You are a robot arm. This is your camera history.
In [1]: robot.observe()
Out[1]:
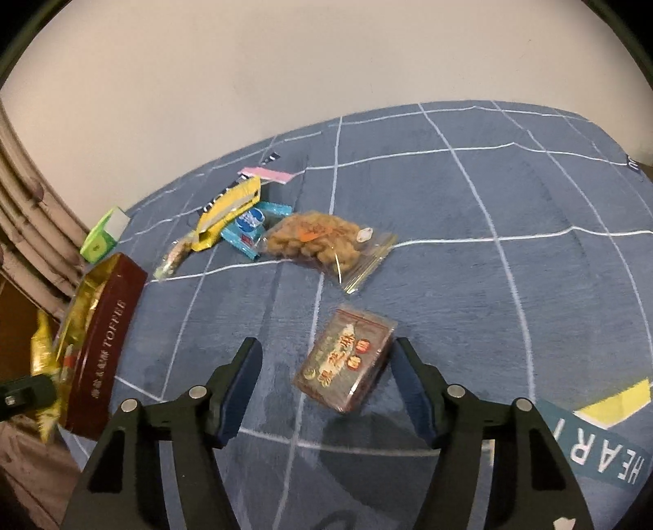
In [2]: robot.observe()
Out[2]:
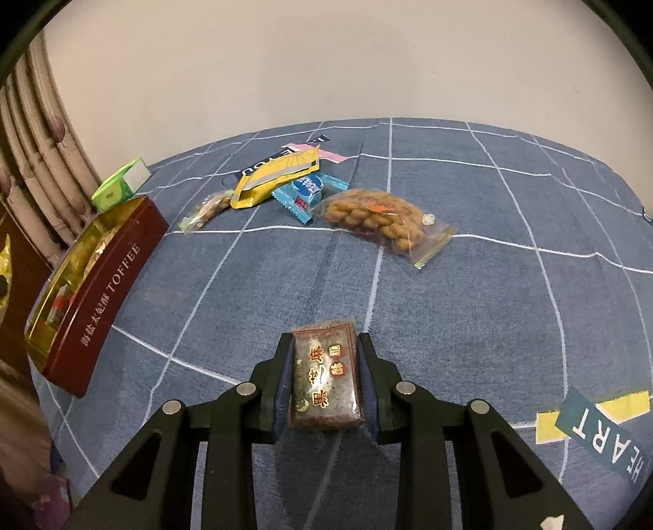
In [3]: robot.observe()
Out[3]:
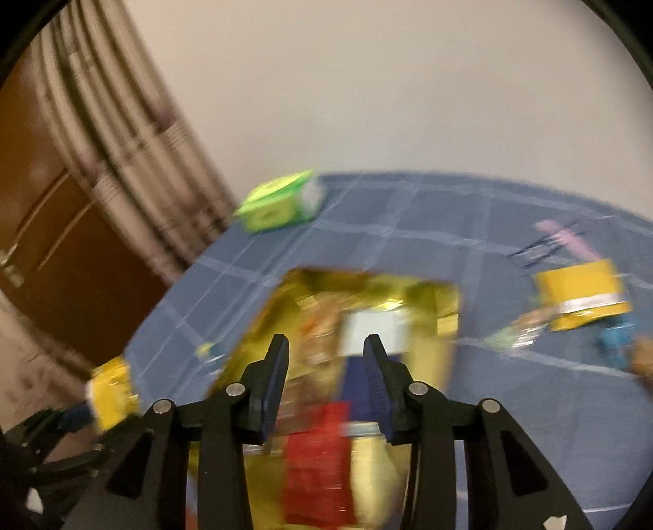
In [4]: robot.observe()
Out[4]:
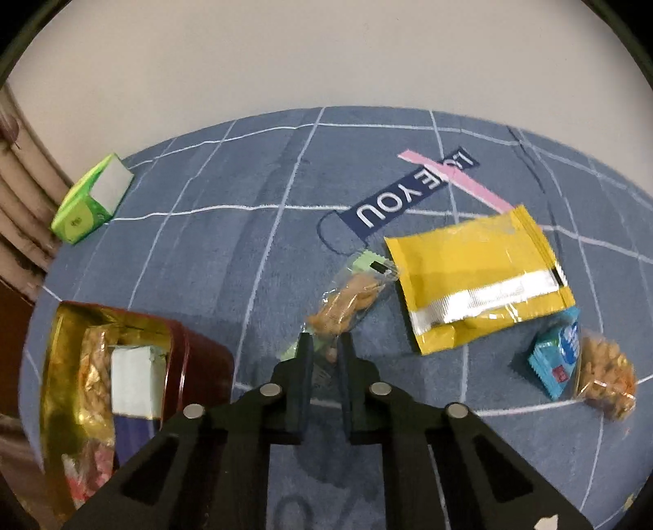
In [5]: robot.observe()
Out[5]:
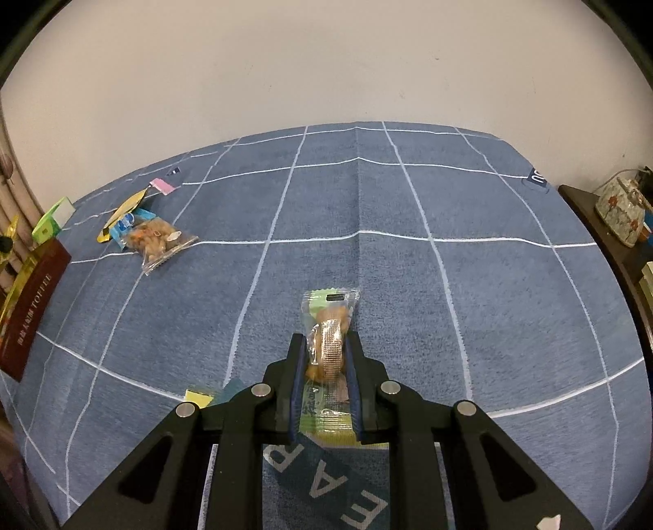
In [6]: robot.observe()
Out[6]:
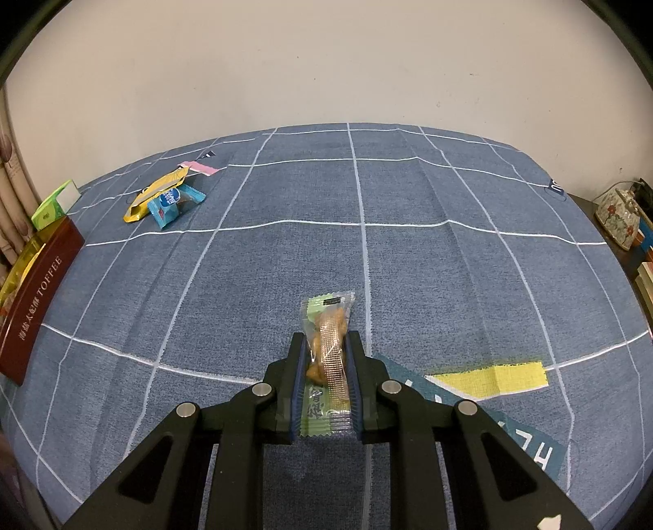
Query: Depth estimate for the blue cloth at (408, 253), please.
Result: Close to 171 millimeters.
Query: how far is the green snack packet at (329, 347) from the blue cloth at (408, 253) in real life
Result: Best guess: 95 millimeters.
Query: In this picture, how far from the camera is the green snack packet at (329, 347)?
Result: The green snack packet at (329, 347) sits about 114 millimeters away.
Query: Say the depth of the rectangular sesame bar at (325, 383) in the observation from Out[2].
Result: Roughly 104 millimeters from the viewpoint.
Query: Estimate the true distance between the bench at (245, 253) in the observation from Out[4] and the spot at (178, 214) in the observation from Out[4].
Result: Around 104 millimeters, point to point.
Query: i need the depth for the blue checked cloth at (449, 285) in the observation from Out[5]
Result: Approximately 145 millimeters.
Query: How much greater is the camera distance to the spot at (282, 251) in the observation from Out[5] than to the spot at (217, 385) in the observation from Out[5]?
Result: 61 millimeters more distance.
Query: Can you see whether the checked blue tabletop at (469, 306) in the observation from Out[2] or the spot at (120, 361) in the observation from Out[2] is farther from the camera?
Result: My answer is the spot at (120, 361) in the observation from Out[2].
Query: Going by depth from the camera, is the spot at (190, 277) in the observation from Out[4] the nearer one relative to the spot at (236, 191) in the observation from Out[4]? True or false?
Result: True.
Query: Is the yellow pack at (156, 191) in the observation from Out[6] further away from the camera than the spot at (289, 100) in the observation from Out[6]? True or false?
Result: False.
